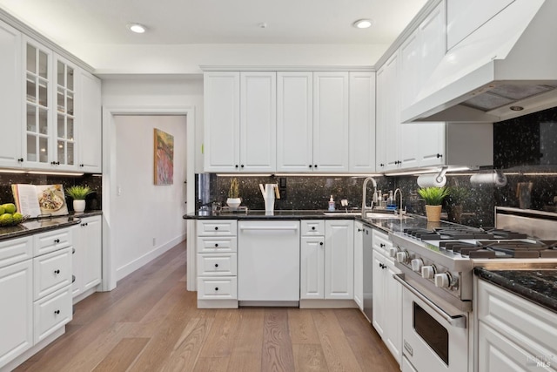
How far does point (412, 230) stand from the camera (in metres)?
1.98

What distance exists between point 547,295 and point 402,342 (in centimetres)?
126

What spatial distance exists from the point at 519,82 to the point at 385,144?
2027 millimetres

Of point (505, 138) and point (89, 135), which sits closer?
point (505, 138)

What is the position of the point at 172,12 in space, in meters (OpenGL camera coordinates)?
(-1.00, 1.64, -3.03)

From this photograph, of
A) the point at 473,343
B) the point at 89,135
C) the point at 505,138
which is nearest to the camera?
the point at 473,343

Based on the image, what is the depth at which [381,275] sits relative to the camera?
8.09 ft

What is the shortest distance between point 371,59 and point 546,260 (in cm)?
304

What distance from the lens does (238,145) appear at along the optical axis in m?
3.50

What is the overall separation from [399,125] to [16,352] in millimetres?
3396

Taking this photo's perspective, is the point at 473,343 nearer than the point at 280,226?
Yes

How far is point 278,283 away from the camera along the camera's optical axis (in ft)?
10.6

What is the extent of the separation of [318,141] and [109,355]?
2.68 m

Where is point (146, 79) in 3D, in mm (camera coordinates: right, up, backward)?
(-1576, 1269, -3836)

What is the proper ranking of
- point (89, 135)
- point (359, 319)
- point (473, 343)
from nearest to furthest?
point (473, 343)
point (359, 319)
point (89, 135)

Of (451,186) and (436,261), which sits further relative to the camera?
(451,186)

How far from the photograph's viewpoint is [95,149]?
3711mm

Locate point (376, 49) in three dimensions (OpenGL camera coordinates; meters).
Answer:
(1.15, 1.60, -3.77)

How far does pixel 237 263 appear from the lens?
10.6 feet

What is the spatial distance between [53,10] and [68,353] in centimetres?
301

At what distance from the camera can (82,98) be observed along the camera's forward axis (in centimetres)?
350

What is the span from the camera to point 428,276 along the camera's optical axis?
1509mm

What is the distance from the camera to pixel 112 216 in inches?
152
